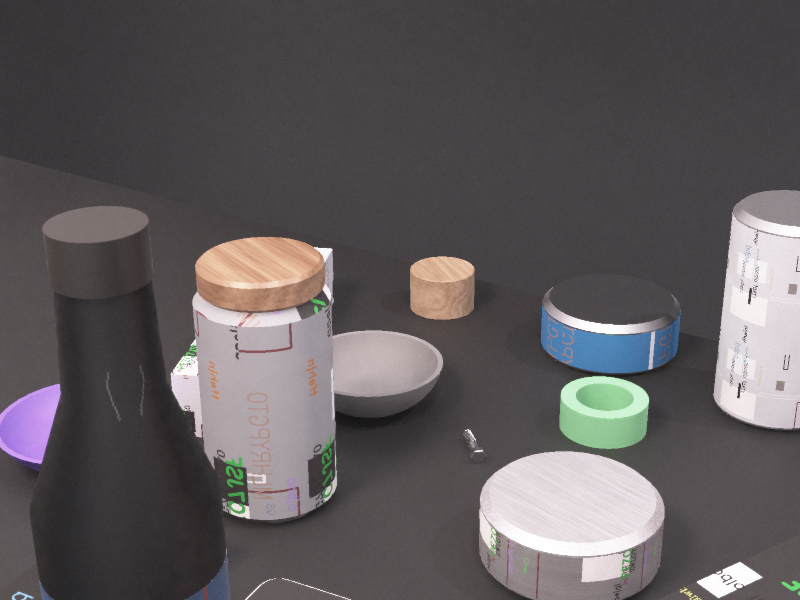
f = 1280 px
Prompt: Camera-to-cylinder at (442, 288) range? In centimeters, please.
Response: 84.0 cm

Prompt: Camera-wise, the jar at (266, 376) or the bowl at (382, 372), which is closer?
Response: the jar

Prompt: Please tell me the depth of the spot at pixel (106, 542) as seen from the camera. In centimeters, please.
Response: 38.0 cm

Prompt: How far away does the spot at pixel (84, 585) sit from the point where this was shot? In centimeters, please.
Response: 38.6 cm

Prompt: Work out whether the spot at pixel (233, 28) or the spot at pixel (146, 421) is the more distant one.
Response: the spot at pixel (233, 28)

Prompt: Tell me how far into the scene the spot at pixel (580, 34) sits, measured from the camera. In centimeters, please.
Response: 112.9 cm

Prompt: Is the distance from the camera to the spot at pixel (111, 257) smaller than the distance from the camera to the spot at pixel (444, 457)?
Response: yes

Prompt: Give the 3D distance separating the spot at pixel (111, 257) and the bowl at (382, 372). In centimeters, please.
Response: 42.0 cm

